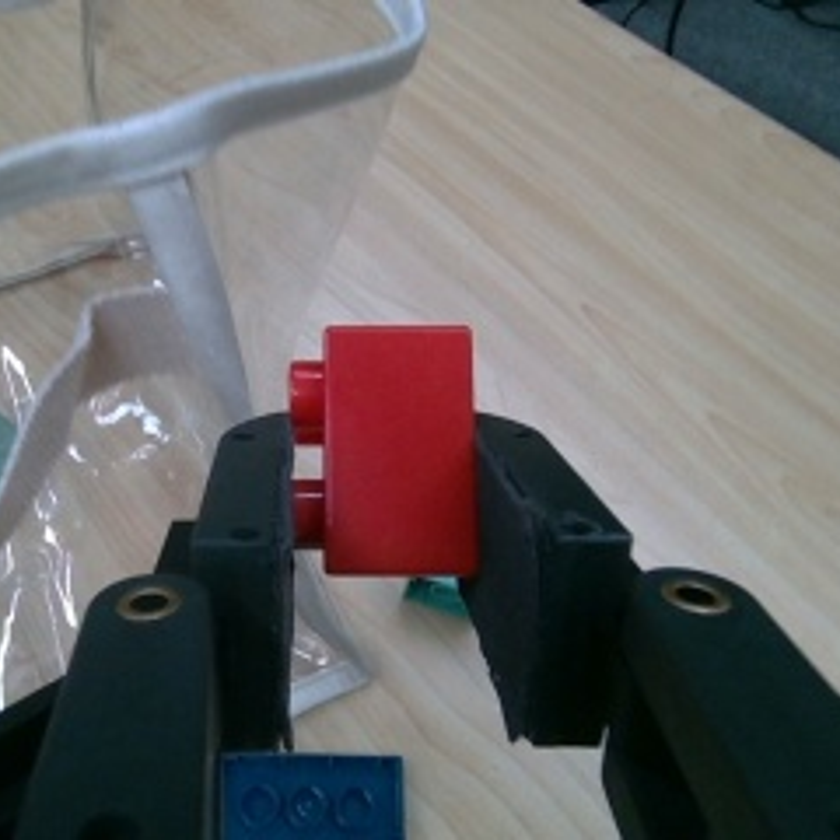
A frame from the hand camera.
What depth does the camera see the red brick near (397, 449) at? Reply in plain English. The red brick near (397, 449) sits 97 millimetres from the camera.
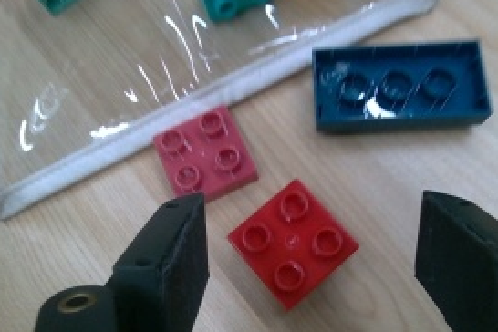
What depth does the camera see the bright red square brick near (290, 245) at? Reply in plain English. The bright red square brick near (290, 245) sits 129 millimetres from the camera.
